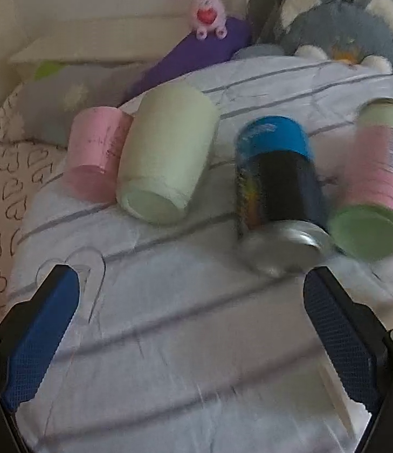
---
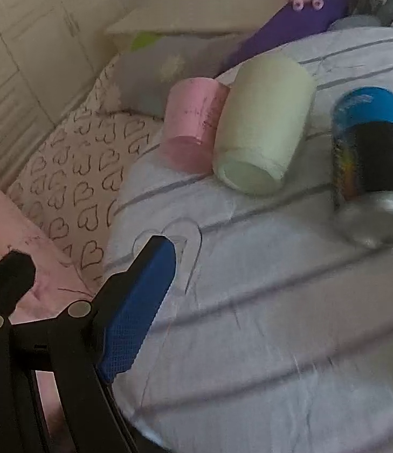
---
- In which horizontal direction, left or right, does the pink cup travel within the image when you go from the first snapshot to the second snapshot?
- right
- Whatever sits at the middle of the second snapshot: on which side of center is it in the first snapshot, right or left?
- left
